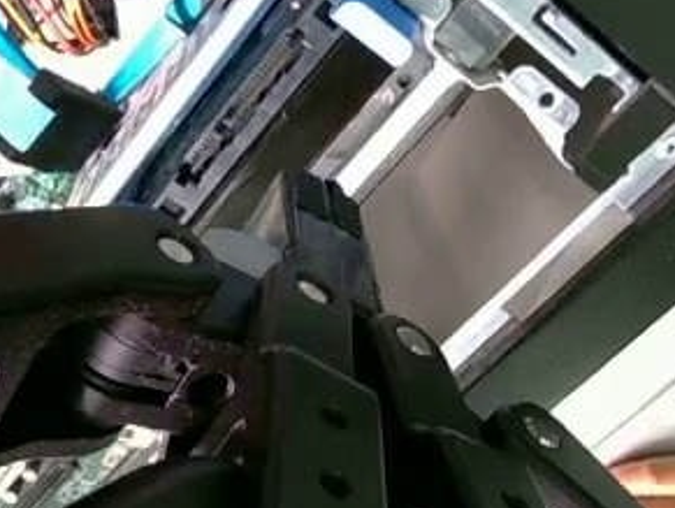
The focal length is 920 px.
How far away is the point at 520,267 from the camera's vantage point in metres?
0.20

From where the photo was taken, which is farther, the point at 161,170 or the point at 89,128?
the point at 161,170

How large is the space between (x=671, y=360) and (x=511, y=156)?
192 millimetres

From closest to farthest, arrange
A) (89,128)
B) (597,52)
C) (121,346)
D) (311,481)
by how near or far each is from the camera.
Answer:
(311,481), (121,346), (89,128), (597,52)

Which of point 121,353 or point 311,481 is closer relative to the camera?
point 311,481

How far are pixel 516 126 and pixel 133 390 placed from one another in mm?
195

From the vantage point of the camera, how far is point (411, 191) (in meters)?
0.33

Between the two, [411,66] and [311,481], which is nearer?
[311,481]

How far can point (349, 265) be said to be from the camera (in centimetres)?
14.4

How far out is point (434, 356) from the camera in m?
0.13

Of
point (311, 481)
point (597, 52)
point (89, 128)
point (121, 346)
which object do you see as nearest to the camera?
point (311, 481)

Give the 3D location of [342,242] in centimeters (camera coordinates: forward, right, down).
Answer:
(15.0, 0.0, -0.2)

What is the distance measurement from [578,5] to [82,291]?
4.14 inches

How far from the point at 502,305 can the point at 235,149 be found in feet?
0.21

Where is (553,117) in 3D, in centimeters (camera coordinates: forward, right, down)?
(18.8, 4.2, -2.7)

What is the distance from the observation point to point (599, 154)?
0.596 feet

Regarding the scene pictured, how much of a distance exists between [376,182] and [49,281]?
269mm

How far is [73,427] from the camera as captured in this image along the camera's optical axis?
0.350 ft

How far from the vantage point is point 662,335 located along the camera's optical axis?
1.357ft

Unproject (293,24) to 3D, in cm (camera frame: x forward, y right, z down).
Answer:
(18.2, -0.9, -4.5)

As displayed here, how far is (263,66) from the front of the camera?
18.6 cm

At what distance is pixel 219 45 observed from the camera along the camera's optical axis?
18.7cm
